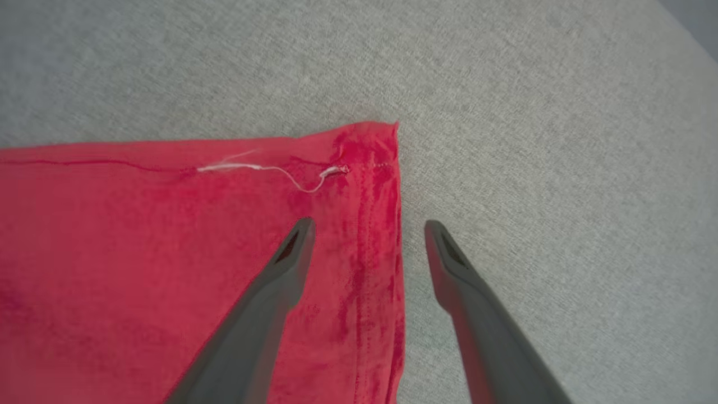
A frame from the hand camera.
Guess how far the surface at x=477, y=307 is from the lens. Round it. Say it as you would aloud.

Seven centimetres

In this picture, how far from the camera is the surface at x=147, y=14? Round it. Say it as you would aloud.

Twelve centimetres

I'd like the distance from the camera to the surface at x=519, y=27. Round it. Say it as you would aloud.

Fourteen centimetres

